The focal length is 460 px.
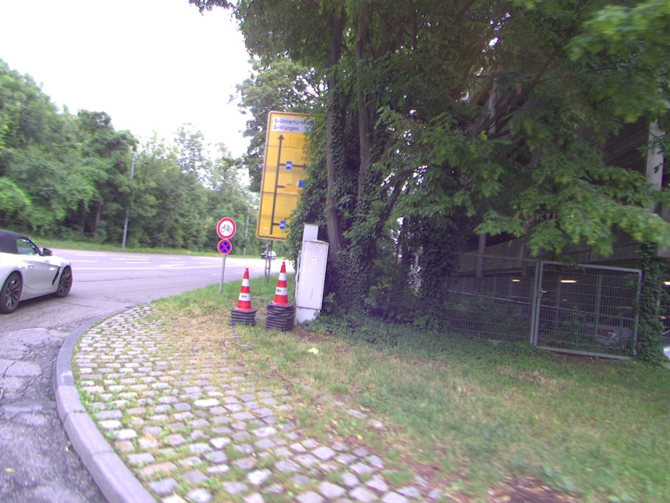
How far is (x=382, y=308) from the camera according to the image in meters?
9.94

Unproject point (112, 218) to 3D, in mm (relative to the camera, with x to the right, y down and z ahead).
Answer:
(-19602, -2811, 39076)

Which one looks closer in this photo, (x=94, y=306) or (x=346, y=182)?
(x=94, y=306)

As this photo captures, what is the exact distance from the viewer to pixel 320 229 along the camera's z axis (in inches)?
435

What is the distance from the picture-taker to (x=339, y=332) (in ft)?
27.5

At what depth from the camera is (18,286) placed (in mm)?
7435

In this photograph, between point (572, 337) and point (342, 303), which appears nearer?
point (342, 303)

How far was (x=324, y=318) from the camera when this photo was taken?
859 centimetres

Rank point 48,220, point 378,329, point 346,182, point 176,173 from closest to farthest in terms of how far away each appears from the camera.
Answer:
point 378,329 → point 346,182 → point 48,220 → point 176,173

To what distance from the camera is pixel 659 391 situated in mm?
7184

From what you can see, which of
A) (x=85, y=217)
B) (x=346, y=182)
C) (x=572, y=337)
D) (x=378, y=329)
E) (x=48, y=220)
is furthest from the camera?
(x=85, y=217)

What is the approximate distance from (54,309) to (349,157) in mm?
7138

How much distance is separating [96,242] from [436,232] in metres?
33.2

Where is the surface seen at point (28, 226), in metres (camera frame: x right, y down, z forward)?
(-21.06, -1.68, 30.06)

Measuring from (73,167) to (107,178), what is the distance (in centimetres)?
249

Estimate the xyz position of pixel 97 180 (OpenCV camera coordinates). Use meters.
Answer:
(-20.03, -5.76, 37.18)

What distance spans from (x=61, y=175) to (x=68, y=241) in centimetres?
487

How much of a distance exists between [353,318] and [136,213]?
36.0m

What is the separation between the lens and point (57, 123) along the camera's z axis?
133 feet

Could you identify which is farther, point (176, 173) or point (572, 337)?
point (176, 173)

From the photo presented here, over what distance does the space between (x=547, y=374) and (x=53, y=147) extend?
39.0 metres

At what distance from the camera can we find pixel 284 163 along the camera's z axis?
2011cm

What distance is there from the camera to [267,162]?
2015cm
